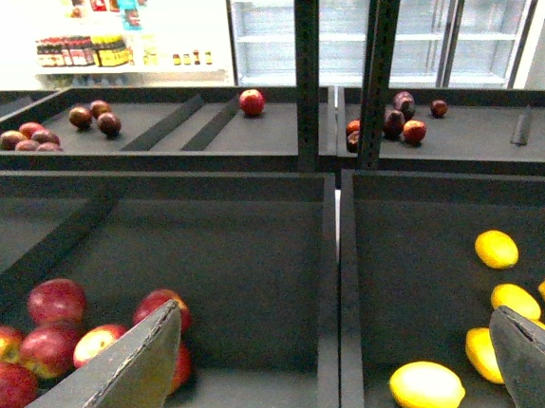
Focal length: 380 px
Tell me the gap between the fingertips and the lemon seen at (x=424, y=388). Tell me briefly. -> roughly 411 mm
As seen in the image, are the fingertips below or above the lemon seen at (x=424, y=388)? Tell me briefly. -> In the image, the fingertips are above the lemon seen at (x=424, y=388).
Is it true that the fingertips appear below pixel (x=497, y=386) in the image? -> No.
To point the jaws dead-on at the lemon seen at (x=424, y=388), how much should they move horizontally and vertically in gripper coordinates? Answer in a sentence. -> You'd move 136 mm right and 318 mm down.
